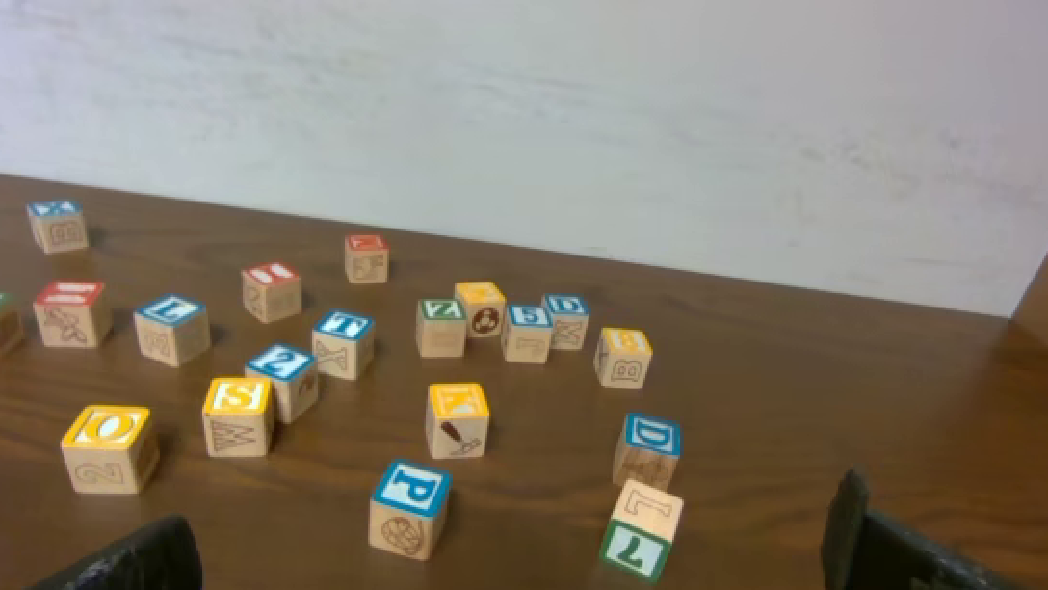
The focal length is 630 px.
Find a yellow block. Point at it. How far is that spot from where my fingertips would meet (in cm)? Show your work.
Where the fingertips would meet: at (507, 574), depth ≈ 9.5 cm
Yellow block: at (457, 398), depth ≈ 34.6 cm
Forward = object depth − fingertip depth = 34.6 − 9.5 = 25.1 cm
Right of the fingertips ≈ -2.8 cm
Down from the fingertips ≈ -0.5 cm
Distance = √(forward² + right² + down²) = √(25.1² + (-2.8)² + (-0.5)²) = 25.3 cm
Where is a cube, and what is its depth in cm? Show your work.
Position in the image: (409, 500)
Edges: (397, 552), (419, 466)
Size in pixels = √((419 − 397)² + (552 − 466)²) = 89 px
Actual size ≈ 4.0 cm
Distance = focal length × actual size ÷ size in pixels = 630 × 4.0 ÷ 89 = 28.3 cm
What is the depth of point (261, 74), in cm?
53.6
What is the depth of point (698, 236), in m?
0.612
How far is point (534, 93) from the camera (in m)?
0.544
